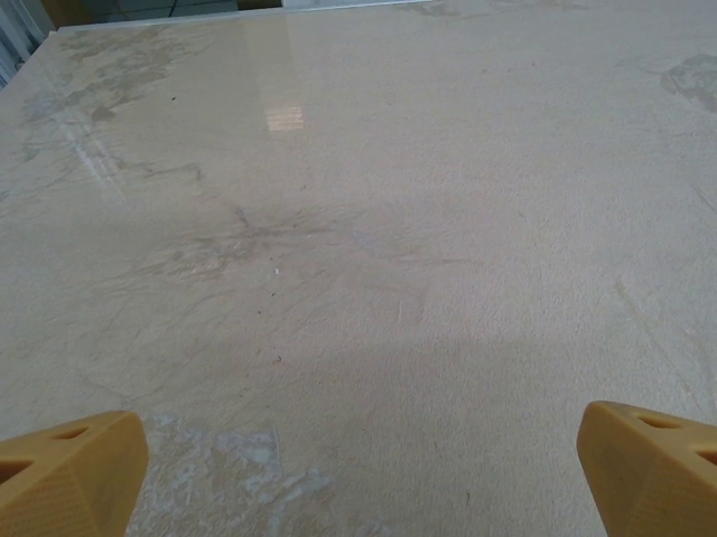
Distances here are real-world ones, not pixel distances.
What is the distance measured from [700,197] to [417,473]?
19.0cm

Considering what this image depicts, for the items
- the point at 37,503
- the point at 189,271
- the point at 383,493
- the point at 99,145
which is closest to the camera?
the point at 37,503

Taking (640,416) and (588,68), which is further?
(588,68)

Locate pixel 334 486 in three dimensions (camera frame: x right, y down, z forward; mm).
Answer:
(-6, 73, 143)

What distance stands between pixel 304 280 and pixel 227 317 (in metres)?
0.04

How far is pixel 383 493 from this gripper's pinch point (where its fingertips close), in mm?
62

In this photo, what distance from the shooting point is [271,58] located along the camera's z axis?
32.0 cm

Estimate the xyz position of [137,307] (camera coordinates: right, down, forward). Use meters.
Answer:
(-0.096, 0.018, 0.193)

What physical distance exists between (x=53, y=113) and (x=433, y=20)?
0.934 feet

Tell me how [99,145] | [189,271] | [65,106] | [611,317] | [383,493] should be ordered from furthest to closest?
[65,106] > [99,145] > [189,271] > [611,317] > [383,493]

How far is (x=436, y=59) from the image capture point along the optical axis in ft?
0.99

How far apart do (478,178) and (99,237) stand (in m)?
0.20

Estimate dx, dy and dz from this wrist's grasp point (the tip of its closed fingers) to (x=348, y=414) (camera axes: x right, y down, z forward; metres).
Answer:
(-0.003, 0.019, 0.064)

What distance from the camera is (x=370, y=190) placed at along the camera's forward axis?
22.7 cm

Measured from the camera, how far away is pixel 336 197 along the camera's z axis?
22.6 centimetres

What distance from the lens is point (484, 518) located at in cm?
13.4

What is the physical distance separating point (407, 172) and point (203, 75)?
0.593ft

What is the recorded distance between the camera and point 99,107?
0.30 metres

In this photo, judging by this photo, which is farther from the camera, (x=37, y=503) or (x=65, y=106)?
(x=65, y=106)

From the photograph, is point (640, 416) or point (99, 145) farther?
point (99, 145)

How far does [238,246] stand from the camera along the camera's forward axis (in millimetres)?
210

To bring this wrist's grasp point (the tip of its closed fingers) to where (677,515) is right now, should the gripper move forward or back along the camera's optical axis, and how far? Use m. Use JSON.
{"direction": "back", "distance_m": 0.028}

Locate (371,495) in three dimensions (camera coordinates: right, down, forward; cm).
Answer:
(0.6, 7.4, 14.1)

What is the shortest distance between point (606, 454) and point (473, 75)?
263mm

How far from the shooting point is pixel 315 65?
1.013 feet

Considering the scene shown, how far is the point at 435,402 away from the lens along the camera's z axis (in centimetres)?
15.8

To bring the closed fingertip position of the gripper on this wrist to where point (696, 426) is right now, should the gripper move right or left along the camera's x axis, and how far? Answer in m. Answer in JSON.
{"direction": "right", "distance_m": 0.059}
